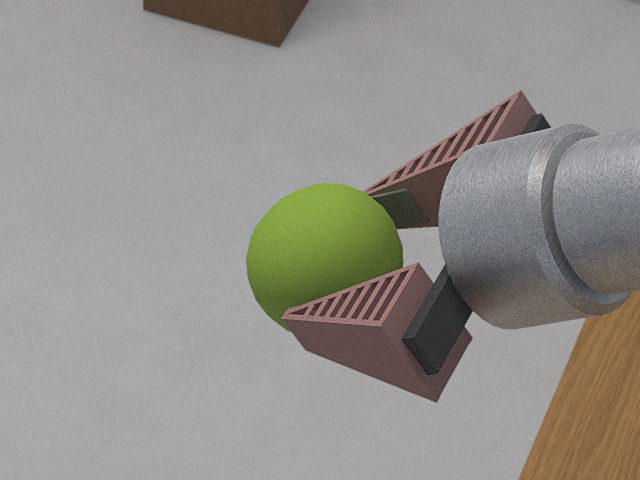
The spot at x=265, y=476 or the spot at x=365, y=293: which one is farther away from the camera?
The spot at x=265, y=476.
How far into the scene is the spot at x=48, y=217, counting from the camera?
241 centimeters.
I wonder if the spot at x=586, y=275 is further away from the camera than the spot at x=276, y=409. Reply YES or NO.
NO.
The spot at x=597, y=359 is how far from the camera?
123 centimeters.
I want to know how far the spot at x=456, y=147 is from the camera.
91 centimeters.
